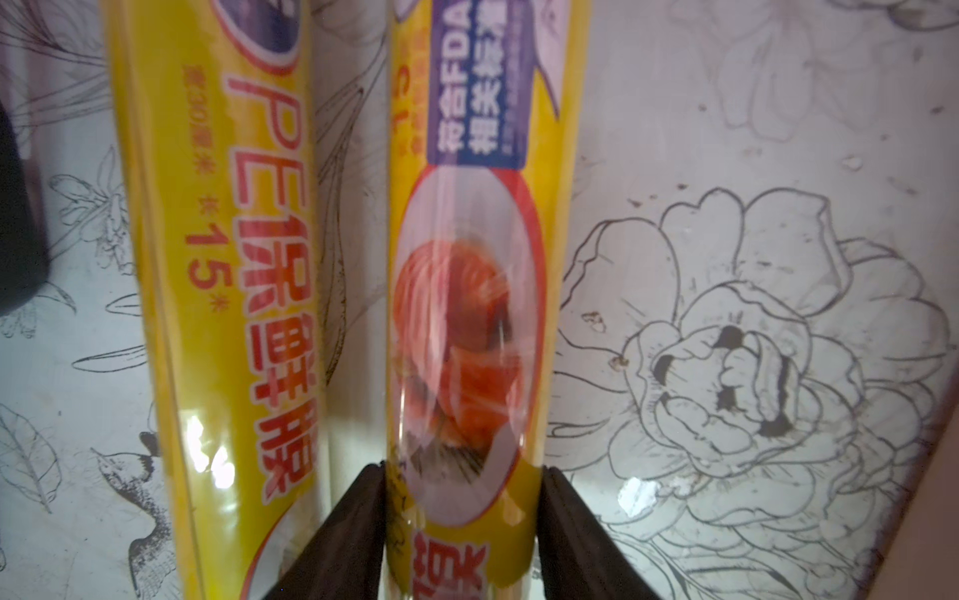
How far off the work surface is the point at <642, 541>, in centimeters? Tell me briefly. Its height is 0.0 cm.
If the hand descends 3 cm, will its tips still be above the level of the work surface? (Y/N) N
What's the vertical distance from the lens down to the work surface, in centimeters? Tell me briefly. The camera is at 9.9 cm.
